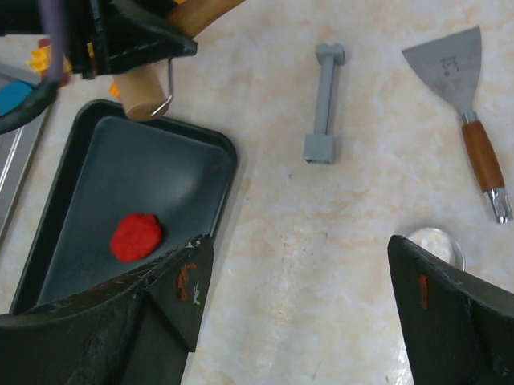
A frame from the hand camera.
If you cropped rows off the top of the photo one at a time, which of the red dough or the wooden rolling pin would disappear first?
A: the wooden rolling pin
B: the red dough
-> A
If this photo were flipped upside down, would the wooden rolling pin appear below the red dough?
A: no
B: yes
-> B
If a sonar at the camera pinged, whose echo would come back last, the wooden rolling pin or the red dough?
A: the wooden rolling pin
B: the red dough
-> B
